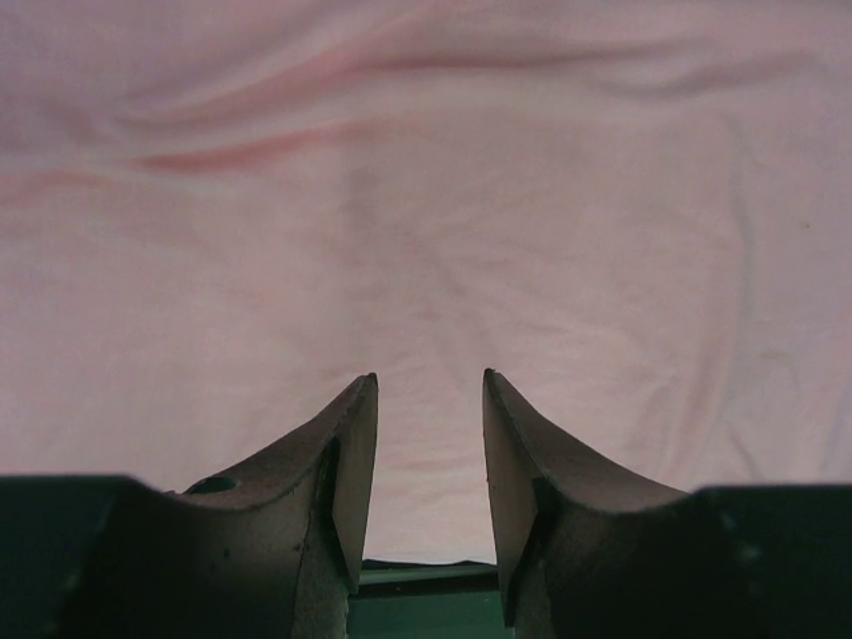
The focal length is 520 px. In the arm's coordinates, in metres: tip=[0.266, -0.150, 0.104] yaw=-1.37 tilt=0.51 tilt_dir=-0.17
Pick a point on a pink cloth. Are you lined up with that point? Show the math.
Pink cloth: pixel (270, 200)
Where the gripper would land: (388, 281)
Gap right in the image ≈ -0.045 m
Gap up in the image ≈ 0.039 m
Image right, in the arm's axes = (cos(yaw), sin(yaw)) = (cos(-1.37), sin(-1.37)) = (0.199, -0.980)
Image up, in the arm's axes = (-sin(yaw), cos(yaw)) = (0.980, 0.199)
Move = gap right · image right + gap up · image up = -0.045 · (0.199, -0.980) + 0.039 · (0.980, 0.199) = (0.029, 0.052) m
Goal = tip + move = (0.266, -0.150) + (0.029, 0.052) = (0.295, -0.098) m
Length of the move = √(0.029² + 0.052²) = 0.060 m
Lined up (within 0.02 m)? 0.060 ≥ 0.02, so no
